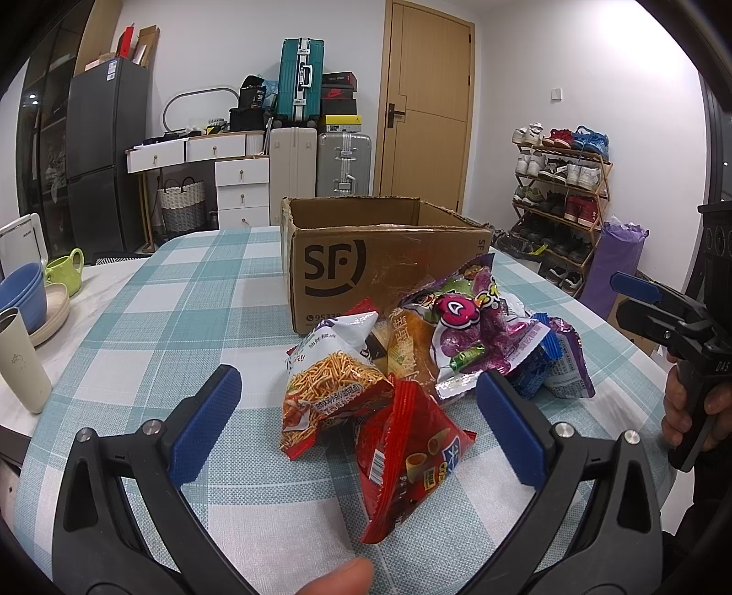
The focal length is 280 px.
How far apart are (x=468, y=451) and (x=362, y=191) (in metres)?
1.831

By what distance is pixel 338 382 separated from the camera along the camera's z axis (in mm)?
146

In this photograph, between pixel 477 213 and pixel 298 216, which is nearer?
pixel 298 216

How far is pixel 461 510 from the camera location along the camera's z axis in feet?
0.398

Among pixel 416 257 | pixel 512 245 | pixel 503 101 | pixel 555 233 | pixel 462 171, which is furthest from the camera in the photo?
pixel 462 171

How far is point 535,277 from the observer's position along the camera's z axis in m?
0.448

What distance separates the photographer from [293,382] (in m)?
0.159

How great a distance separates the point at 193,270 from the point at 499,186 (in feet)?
8.278

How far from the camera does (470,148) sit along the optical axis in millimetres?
2419

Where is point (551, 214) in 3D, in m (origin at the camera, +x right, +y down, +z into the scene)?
(1.226, -0.466, 1.451)

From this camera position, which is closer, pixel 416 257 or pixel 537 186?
pixel 416 257

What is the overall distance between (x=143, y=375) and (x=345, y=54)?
8.175 feet

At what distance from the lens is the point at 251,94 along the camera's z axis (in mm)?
1378

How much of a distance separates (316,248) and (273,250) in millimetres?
273

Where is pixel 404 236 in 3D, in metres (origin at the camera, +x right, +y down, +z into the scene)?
(0.042, -0.046, 0.250)

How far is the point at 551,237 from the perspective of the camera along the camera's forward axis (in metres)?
1.535

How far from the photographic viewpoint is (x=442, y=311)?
0.559ft

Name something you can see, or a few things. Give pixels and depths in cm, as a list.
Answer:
- checked table [151, 321]: 26.2 cm
- open cardboard box [384, 261]: 25.6 cm
- red snack bag [412, 453]: 11.0 cm
- large purple bag [471, 330]: 16.4 cm
